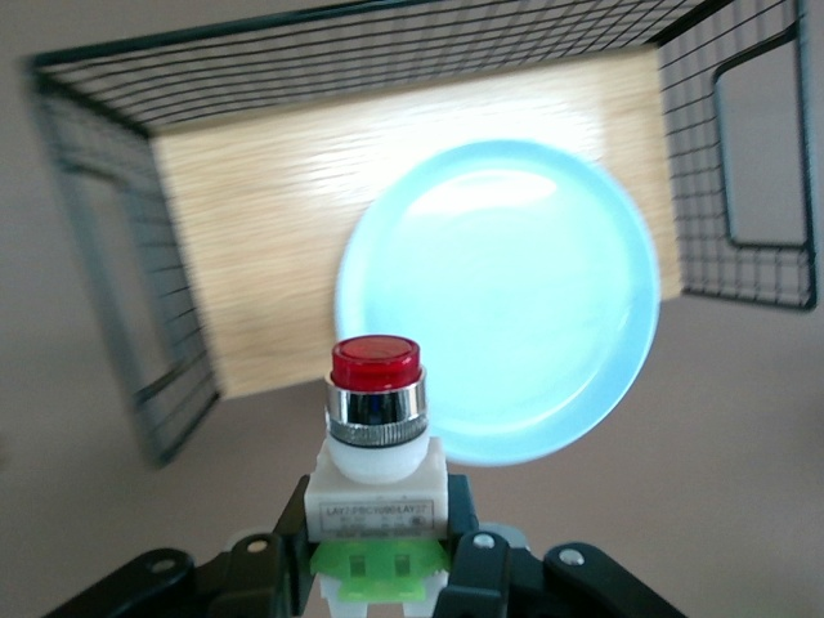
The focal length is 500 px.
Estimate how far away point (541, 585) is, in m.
0.11
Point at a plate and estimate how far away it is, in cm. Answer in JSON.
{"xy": [505, 256], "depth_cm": 29.3}
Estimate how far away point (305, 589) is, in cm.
13.4
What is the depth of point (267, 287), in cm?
28.3
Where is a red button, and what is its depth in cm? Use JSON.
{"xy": [374, 363], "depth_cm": 12.3}
